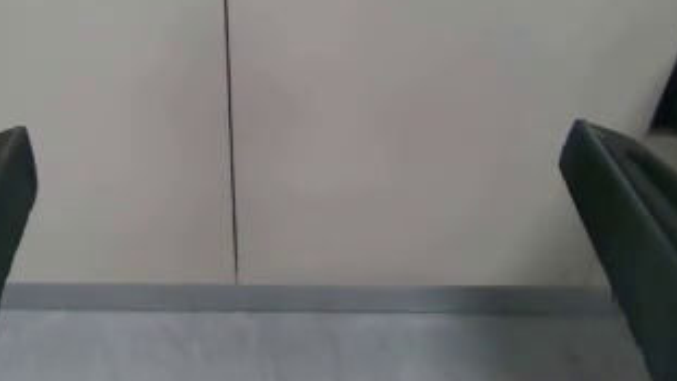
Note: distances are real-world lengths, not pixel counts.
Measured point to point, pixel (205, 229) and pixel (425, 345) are 35 cm apart.
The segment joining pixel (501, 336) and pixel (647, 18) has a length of 48 cm.
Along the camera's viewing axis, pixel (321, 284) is 89 cm out.
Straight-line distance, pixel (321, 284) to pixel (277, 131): 25 cm.
